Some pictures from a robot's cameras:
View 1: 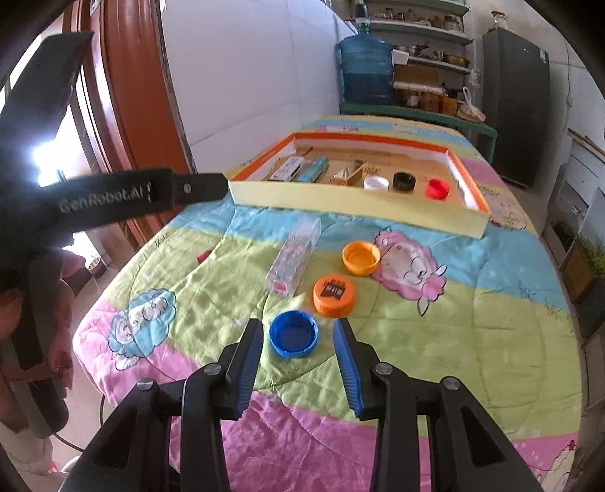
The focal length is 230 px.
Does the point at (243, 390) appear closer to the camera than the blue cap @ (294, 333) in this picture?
Yes
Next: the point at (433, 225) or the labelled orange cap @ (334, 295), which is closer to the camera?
labelled orange cap @ (334, 295)
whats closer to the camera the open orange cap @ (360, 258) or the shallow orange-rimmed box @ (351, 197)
open orange cap
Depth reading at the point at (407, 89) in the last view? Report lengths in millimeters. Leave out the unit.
813
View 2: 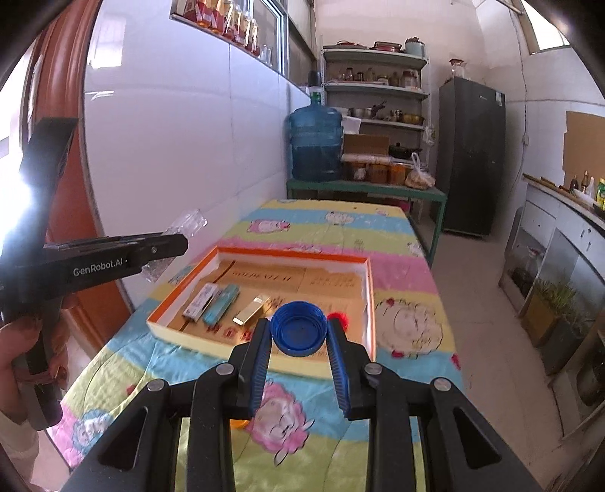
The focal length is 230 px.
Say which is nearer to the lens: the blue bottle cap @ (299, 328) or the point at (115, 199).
blue bottle cap @ (299, 328)
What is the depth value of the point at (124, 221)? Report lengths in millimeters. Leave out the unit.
299
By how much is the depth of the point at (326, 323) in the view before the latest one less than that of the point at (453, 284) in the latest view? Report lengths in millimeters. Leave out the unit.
1053
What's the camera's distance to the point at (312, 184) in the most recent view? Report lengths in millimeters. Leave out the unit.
1111
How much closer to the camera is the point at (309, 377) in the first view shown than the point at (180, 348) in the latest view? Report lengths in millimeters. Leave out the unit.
143
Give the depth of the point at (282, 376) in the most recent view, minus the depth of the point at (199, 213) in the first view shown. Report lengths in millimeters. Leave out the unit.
-40
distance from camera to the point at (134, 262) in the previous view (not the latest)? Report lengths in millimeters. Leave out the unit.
229
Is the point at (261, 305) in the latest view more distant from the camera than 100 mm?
Yes
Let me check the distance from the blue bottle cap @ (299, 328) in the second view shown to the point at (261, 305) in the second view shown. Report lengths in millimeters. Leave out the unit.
205
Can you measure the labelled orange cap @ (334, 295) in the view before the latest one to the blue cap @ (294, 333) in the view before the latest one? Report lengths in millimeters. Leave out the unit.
37
